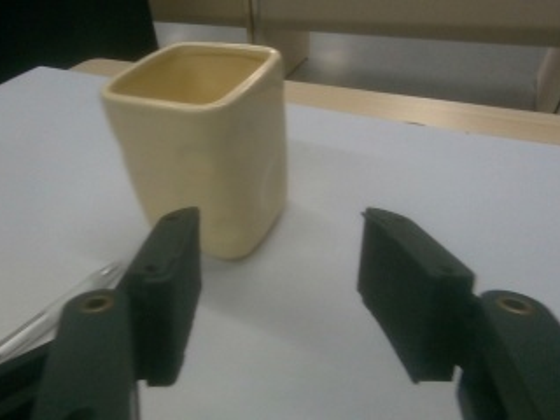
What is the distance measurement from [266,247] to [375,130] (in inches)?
6.74

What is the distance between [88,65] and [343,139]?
0.480m

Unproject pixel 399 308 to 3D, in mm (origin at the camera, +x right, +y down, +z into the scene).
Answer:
(25, 21, 83)

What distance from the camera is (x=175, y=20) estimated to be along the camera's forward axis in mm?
1844

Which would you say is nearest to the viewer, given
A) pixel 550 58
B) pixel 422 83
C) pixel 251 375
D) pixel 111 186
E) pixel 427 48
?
pixel 251 375

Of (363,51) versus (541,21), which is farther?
(363,51)

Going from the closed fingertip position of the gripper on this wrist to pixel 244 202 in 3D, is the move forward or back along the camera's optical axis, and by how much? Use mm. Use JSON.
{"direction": "forward", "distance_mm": 105}

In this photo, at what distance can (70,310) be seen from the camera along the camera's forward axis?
0.065m

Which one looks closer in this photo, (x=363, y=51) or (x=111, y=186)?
(x=111, y=186)

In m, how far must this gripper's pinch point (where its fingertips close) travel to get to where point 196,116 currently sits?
0.090

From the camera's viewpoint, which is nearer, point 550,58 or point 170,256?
point 170,256

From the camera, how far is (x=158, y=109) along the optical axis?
0.179 m

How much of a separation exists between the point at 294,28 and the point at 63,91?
1.408 meters

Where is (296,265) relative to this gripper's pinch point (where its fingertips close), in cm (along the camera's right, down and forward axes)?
(1.1, 2.8, 13.0)

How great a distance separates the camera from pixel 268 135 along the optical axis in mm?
218

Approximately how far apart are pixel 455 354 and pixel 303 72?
2221 mm

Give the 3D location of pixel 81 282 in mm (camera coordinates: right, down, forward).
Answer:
(-130, 48, 238)

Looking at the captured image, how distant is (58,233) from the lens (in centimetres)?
27.5

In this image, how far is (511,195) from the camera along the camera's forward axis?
0.282m

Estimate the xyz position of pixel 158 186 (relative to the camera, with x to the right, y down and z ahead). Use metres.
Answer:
(-0.072, -0.014, 0.220)

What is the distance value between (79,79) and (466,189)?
0.495 meters

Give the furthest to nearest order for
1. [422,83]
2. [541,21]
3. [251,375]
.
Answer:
[422,83] → [541,21] → [251,375]

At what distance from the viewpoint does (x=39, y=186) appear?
1.056ft

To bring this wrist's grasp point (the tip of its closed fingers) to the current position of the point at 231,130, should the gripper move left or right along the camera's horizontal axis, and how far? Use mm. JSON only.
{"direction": "left", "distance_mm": 23}

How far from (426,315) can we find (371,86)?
2040 mm

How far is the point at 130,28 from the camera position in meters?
1.299

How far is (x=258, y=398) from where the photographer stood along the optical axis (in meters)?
0.181
